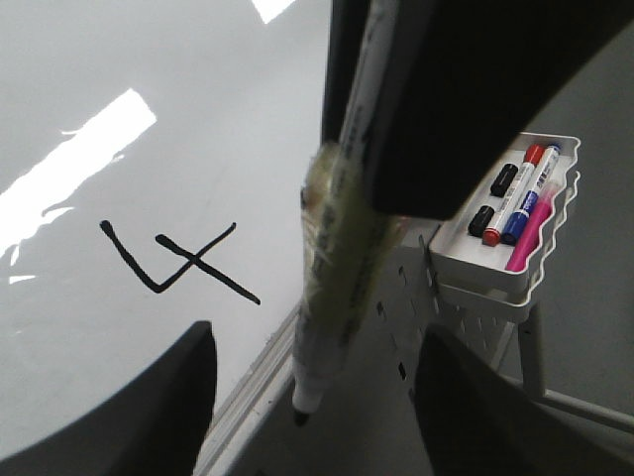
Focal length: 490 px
The gap between the jaw tips and the marker at 491,235 is about 0.381 metres.
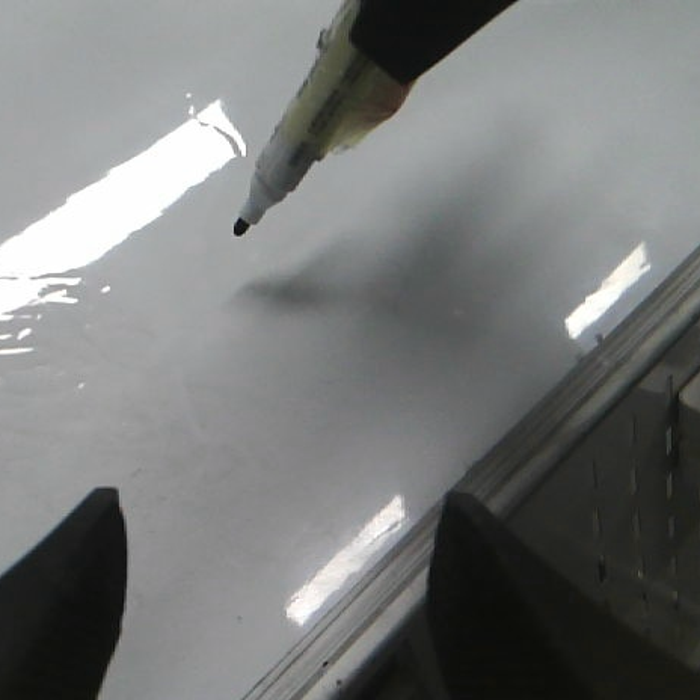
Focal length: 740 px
The gap between the jaw tips and the marker at 380,44 is about 0.133 metres.
